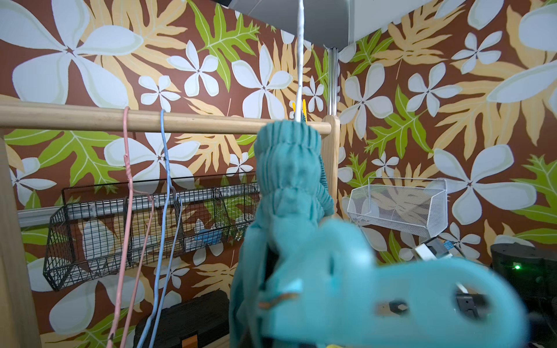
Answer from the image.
The z-distance from the camera to the spot at pixel (425, 229) is 546 millimetres.
Looking at the spot at pixel (237, 204) and the spot at pixel (215, 241), what sits nearer the lens is the spot at pixel (215, 241).
Comparing the spot at pixel (146, 67) with the spot at pixel (217, 146), the nearer to the camera is the spot at pixel (146, 67).
From where the picture was taken, the spot at pixel (90, 297) is about 497 millimetres away.
The spot at pixel (307, 59) appears at a camera distance of 838 millimetres.
The actual distance between the spot at pixel (237, 204) and the spot at pixel (215, 241) is close to 180 millimetres.
From the spot at pixel (217, 146) to the spot at pixel (307, 59) it is 536 millimetres.
